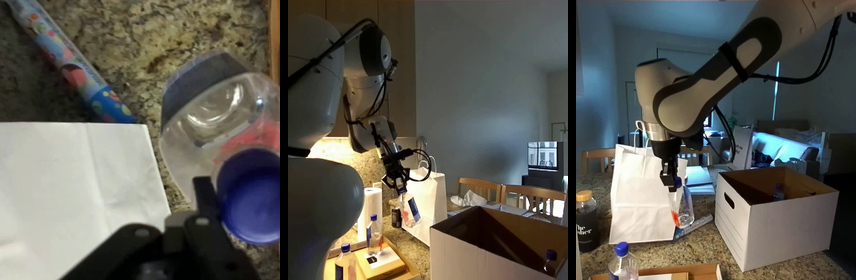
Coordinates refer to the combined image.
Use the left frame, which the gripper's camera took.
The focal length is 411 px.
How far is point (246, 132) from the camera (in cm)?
20.2
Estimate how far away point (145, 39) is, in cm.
49.1
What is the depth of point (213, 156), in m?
0.205
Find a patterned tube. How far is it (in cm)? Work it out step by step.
Location: (68, 65)
Endpoints: (55, 64), (76, 46)
Span in the image = sqrt((76 - 55)^2 + (64 - 46)^2) = 28 px
Physical span: about 3.3 cm
Distance from the camera = focal length * physical span / span in the image = 411 * 3.3 / 28 = 48.4 cm
